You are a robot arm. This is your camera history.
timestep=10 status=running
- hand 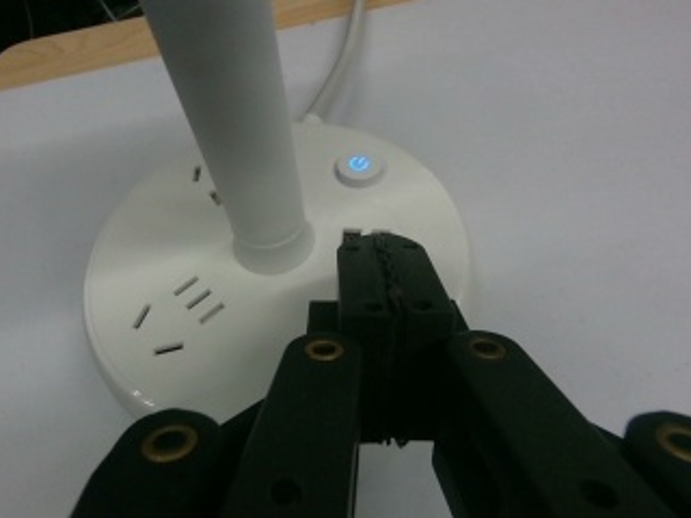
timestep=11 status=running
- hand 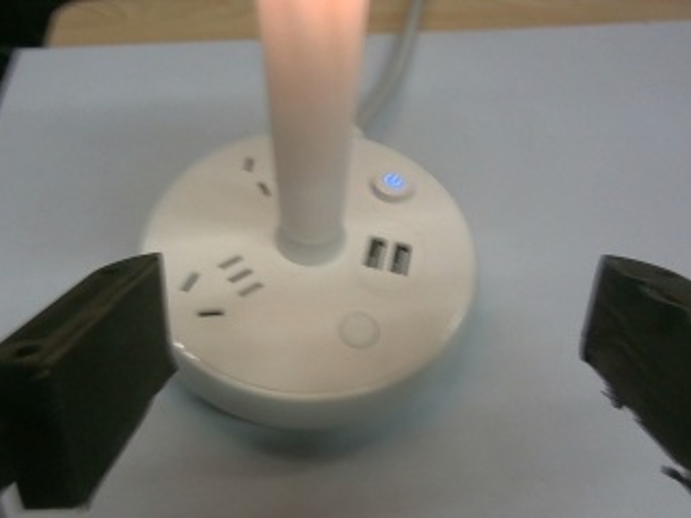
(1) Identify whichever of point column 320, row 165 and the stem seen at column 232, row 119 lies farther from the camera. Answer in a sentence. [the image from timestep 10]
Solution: As for point column 320, row 165 and the stem seen at column 232, row 119, the farther away is point column 320, row 165.
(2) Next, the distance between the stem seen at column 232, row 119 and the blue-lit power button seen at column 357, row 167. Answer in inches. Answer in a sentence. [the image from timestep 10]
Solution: Between the stem seen at column 232, row 119 and the blue-lit power button seen at column 357, row 167, the distance is 2.7 inches.
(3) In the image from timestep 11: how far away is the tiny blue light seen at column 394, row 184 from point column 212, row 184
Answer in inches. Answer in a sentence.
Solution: The 3D distance between point column 212, row 184 and the tiny blue light seen at column 394, row 184 comes to 2.7 inches.
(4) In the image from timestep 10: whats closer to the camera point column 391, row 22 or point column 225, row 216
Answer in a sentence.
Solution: Of point column 391, row 22 and point column 225, row 216, the lower depth value goes to point column 225, row 216.
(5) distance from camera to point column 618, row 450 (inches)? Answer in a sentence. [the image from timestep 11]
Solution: The distance from the camera to point column 618, row 450 is 6.3 inches.
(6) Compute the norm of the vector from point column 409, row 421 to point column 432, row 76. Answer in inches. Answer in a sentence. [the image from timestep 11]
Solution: The distance from point column 409, row 421 to point column 432, row 76 is 7.8 inches.
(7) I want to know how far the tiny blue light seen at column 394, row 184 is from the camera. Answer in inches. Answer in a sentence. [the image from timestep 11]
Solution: Relative to the camera, the tiny blue light seen at column 394, row 184 sits at a depth of 7.0 inches.
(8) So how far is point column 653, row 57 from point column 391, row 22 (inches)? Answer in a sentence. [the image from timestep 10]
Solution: The straight-line distance between point column 653, row 57 and point column 391, row 22 is 5.4 inches.
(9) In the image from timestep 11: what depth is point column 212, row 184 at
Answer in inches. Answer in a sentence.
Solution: The distance from the camera to point column 212, row 184 is 6.9 inches.
